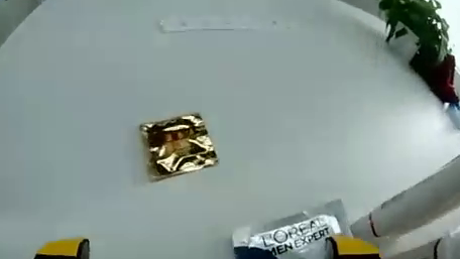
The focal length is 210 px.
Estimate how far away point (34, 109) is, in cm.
20.9
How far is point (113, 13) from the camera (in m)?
0.374
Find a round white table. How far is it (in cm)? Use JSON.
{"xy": [81, 74], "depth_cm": 24.9}
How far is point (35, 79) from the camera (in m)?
0.242
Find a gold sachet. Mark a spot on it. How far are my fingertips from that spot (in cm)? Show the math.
Where the fingertips would meet: at (201, 225), depth ≈ 12.4 cm
Gold sachet: at (178, 144), depth ≈ 19.8 cm
Ahead = object depth - fingertip depth = 19.8 - 12.4 = 7.4 cm
Right of the fingertips ≈ -2.3 cm
Down from the fingertips ≈ -4.9 cm
Straight-line distance = sqrt(ahead^2 + right^2 + down^2) = sqrt(7.4^2 + (-2.3)^2 + (-4.9)^2) = 9.2 cm
